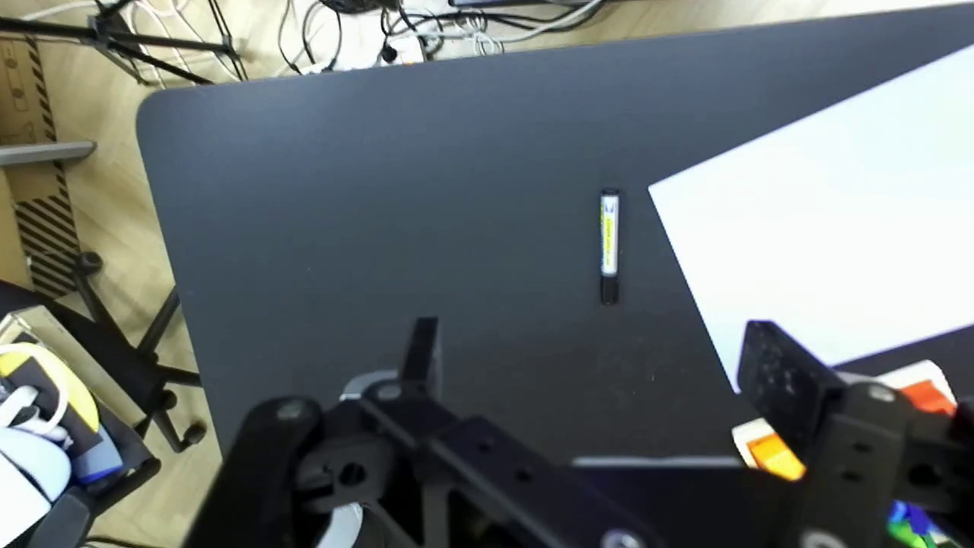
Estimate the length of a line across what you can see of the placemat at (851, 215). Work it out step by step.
Real size ≈ 25.8 cm
Edge pixels: (809, 115), (906, 342)
Size in the image = √((906 − 809)² + (342 − 115)²) = 247 px
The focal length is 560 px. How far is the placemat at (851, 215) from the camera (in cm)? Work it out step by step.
Distance = focal length × real size / size in the image = 560 × 25.8 / 247 = 58.5 cm
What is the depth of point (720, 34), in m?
0.524
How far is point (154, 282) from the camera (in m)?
1.800
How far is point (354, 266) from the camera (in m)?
0.677
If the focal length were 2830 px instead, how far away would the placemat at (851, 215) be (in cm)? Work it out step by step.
Distance = focal length × real size / size in the image = 2830 × 25.8 / 247 = 295.6 cm
